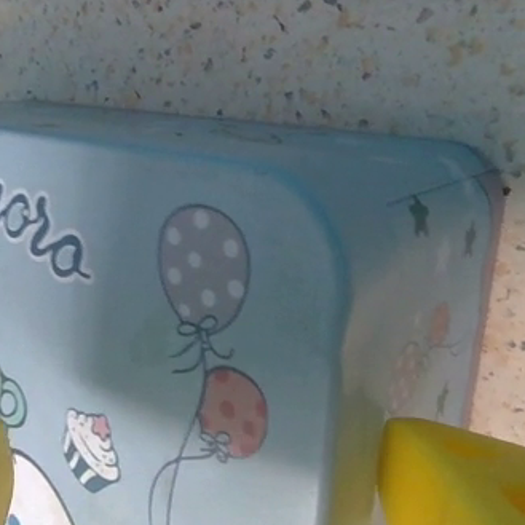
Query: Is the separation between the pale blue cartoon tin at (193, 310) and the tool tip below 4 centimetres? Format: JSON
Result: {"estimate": true}
